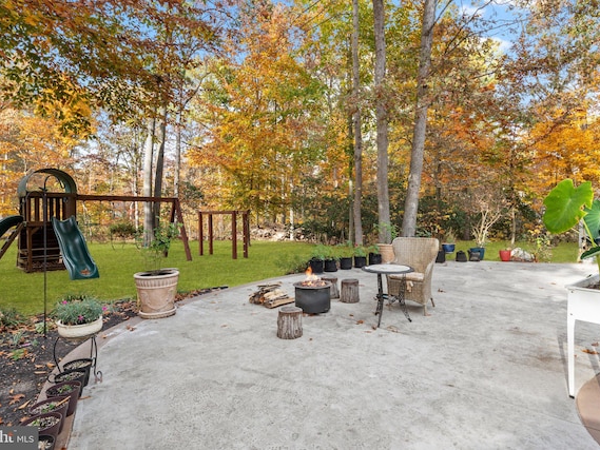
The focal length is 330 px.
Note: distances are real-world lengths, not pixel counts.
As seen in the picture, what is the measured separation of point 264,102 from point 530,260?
1178 cm

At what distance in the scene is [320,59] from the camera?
14.4m

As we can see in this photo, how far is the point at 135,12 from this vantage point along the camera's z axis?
248 inches

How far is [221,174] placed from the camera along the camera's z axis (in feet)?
62.1

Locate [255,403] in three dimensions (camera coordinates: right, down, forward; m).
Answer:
(-0.32, 1.30, 2.45)

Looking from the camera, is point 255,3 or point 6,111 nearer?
point 255,3

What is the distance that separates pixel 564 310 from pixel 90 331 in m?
6.30

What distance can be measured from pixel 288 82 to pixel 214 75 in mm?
4986

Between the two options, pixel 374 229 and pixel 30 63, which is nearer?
pixel 30 63

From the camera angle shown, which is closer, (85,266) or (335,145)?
(85,266)

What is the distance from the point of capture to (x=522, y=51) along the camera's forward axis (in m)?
9.45

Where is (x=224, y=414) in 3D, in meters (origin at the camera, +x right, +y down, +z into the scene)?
(-0.52, 1.31, 2.32)

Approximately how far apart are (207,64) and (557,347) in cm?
1579

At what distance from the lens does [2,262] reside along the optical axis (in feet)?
30.9

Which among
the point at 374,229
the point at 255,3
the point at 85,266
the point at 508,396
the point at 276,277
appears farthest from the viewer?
the point at 374,229

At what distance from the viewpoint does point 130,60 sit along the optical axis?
5817mm

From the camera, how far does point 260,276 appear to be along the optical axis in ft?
25.3

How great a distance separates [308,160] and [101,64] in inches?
414

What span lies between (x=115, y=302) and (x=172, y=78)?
470cm

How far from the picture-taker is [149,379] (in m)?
2.86

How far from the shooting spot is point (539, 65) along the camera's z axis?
359 inches

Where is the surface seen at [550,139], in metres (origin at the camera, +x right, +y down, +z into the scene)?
(8.78, -2.99, 11.64)

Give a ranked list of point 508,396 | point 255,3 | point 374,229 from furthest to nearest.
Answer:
point 374,229 → point 255,3 → point 508,396
